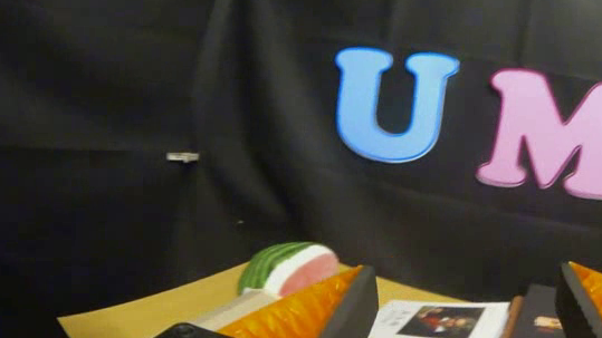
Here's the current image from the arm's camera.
The surface at (x=513, y=93) is at a depth of 0.705 metres.
The depth of the surface at (x=394, y=262) is 0.949 metres.
Comparing how far the surface at (x=407, y=199) and the surface at (x=486, y=161) are from the camera, the nearer is the surface at (x=486, y=161).
The distance between the lens and the surface at (x=508, y=9) is 0.674 metres.
The direct distance between the surface at (x=513, y=93) and the surface at (x=394, y=262) works out to 0.596 metres.
In camera coordinates, the surface at (x=323, y=233) has a depth of 1.032 metres.
Between the surface at (x=407, y=199) and the surface at (x=508, y=9), the distance is 0.604 metres.
The range from the camera to the surface at (x=257, y=13) is 1.086 metres.
